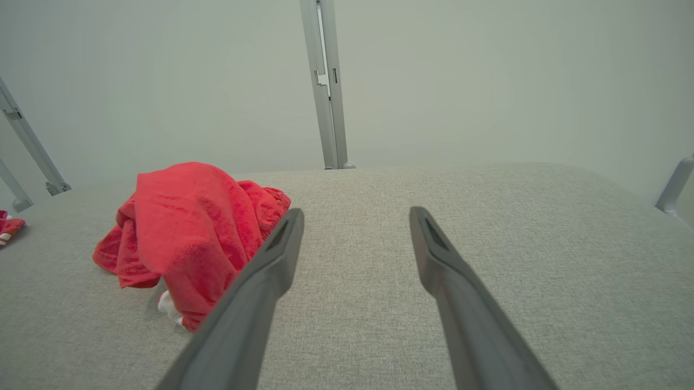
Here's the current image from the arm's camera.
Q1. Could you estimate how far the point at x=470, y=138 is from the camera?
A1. About 713 millimeters from the camera.

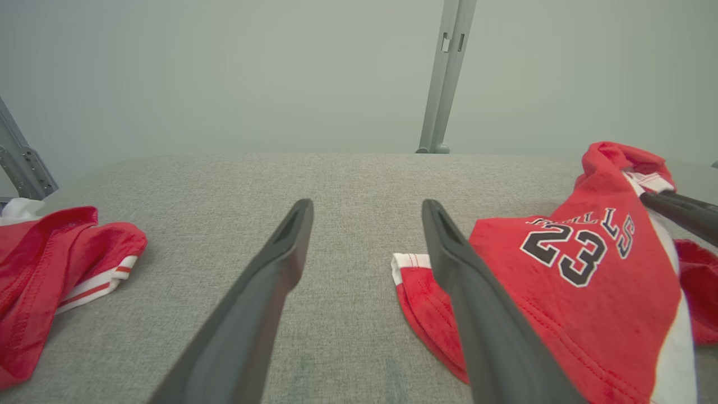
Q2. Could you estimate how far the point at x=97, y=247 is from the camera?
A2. About 183 millimeters from the camera.

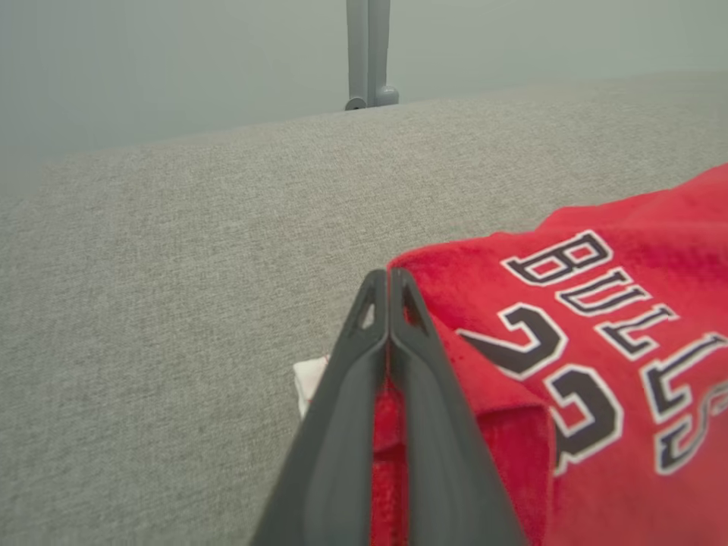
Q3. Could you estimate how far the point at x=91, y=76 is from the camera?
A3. About 446 millimeters from the camera.

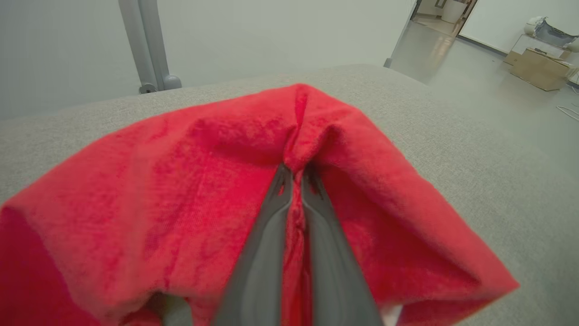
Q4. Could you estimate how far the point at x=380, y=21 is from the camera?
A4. About 841 millimeters from the camera.

